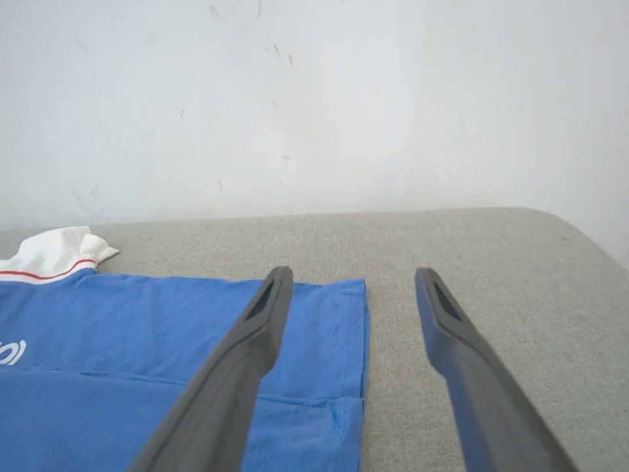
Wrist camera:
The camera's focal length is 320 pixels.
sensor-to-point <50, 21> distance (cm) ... 47.0
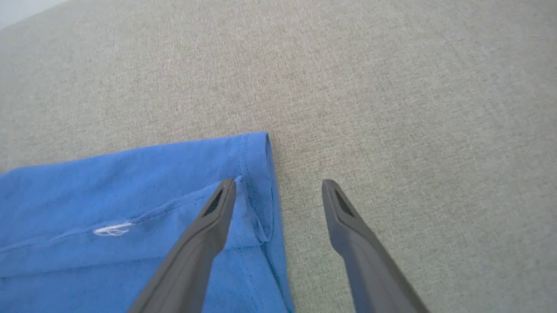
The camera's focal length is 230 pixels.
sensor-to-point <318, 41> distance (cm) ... 18.7
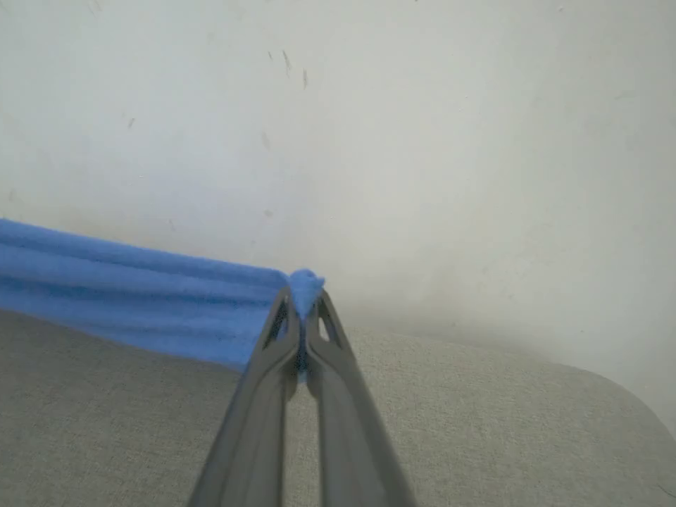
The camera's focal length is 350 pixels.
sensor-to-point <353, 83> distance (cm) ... 30.5
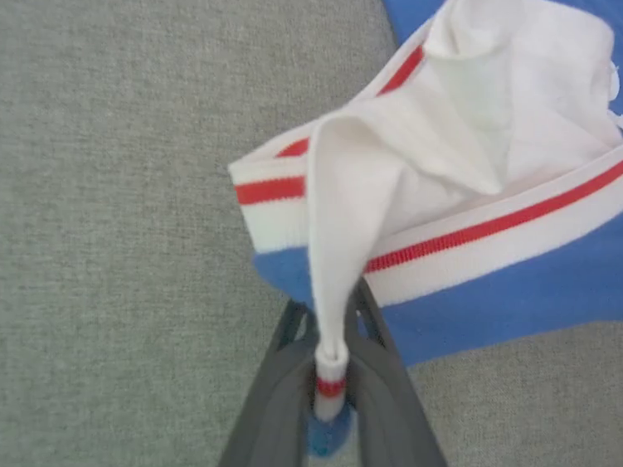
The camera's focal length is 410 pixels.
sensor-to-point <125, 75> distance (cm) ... 13.6
